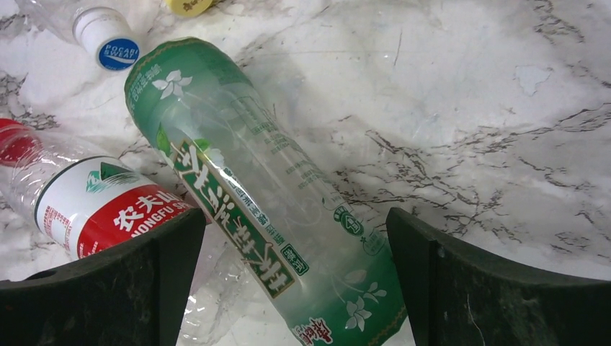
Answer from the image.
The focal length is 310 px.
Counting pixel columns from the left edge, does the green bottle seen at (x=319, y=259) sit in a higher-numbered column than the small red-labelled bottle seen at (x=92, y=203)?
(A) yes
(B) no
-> (A)
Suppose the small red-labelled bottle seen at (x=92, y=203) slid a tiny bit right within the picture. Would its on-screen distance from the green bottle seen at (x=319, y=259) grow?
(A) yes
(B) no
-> (B)
